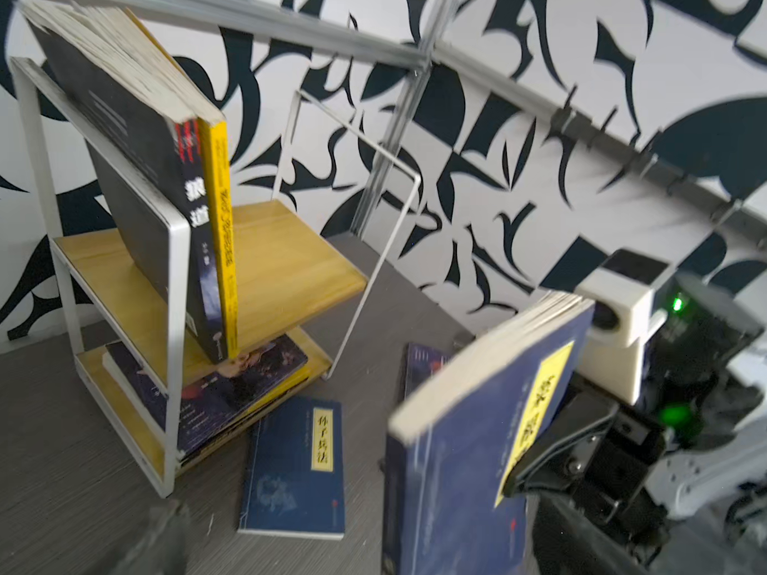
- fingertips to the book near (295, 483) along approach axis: 28.3 cm
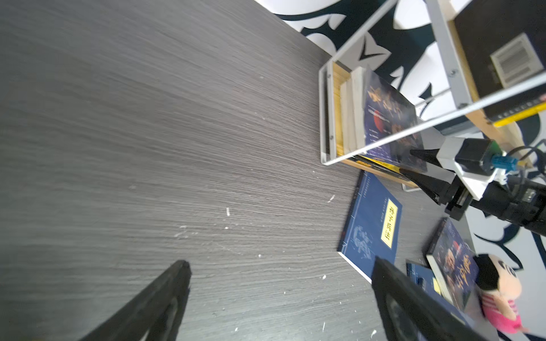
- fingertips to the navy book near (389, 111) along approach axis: 29.8 cm
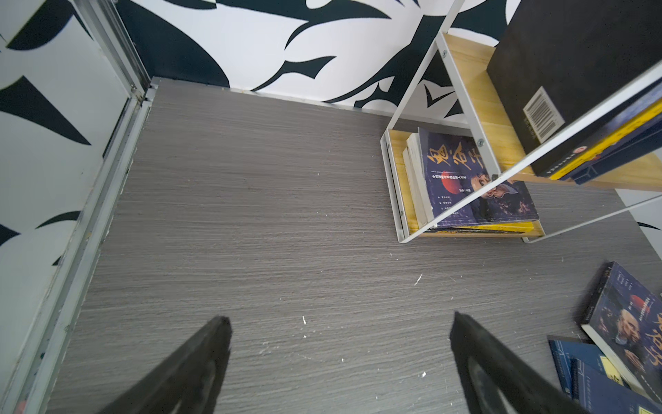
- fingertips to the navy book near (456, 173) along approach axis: 28.2 cm
